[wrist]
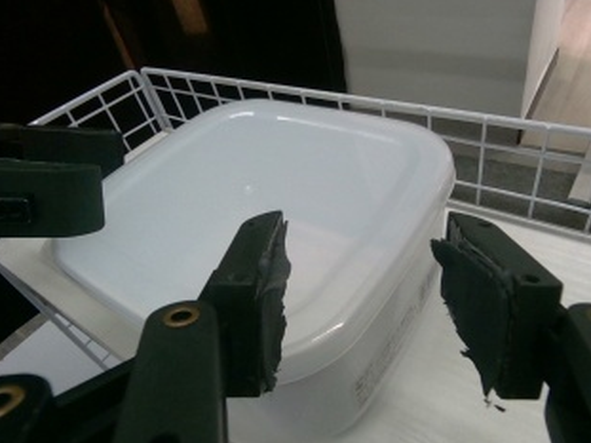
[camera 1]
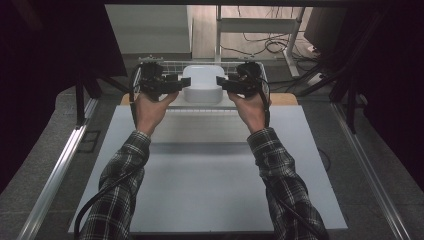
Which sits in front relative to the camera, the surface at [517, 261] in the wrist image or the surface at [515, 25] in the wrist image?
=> the surface at [517, 261] in the wrist image
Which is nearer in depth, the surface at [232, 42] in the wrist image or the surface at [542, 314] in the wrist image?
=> the surface at [542, 314] in the wrist image
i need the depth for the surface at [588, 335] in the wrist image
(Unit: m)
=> about 0.06 metres
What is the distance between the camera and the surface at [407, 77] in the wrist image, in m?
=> about 1.71 metres
